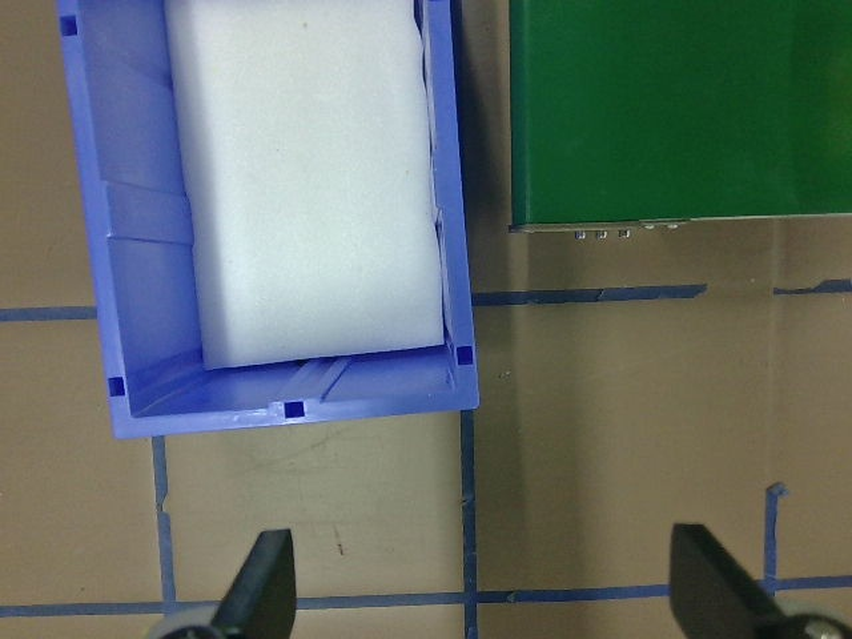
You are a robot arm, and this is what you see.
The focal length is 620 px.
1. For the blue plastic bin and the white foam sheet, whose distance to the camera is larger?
white foam sheet
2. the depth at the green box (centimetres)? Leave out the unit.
38.5
